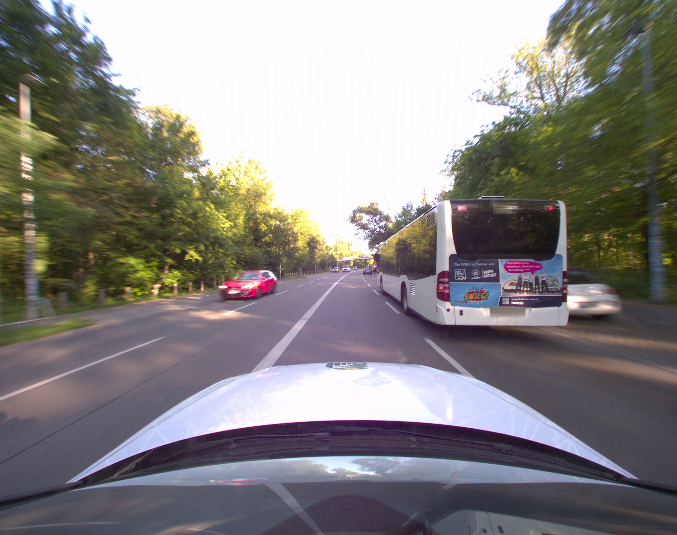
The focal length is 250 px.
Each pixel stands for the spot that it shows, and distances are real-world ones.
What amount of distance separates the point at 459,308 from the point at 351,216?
54.0 m

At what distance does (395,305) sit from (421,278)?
4155mm

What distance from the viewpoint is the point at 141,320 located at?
26.1ft

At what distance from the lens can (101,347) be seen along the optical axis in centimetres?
523

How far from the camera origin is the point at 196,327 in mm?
6814

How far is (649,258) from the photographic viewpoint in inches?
389

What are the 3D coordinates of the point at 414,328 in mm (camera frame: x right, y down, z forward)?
(1773, 1530, 6305)

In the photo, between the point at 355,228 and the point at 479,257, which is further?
the point at 355,228

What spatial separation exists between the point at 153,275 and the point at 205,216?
4.79 metres

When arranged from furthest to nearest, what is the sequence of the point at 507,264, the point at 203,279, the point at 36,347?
the point at 203,279, the point at 36,347, the point at 507,264

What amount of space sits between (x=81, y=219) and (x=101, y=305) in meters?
6.75

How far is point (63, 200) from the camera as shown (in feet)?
24.5

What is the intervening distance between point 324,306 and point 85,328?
7.09 m

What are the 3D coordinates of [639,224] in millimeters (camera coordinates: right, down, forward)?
(11200, -1562, 9571)

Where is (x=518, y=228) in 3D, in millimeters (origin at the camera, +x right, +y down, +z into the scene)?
(2935, -619, 4245)

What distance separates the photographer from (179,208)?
16.9 m

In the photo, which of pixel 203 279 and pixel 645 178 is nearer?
pixel 645 178

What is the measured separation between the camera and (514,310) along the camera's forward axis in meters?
4.27

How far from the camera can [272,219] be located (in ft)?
117

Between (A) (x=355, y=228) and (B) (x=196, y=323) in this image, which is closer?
(B) (x=196, y=323)

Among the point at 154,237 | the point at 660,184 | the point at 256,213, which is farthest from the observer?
the point at 256,213

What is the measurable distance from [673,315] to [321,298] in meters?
11.2

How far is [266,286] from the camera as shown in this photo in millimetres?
14419
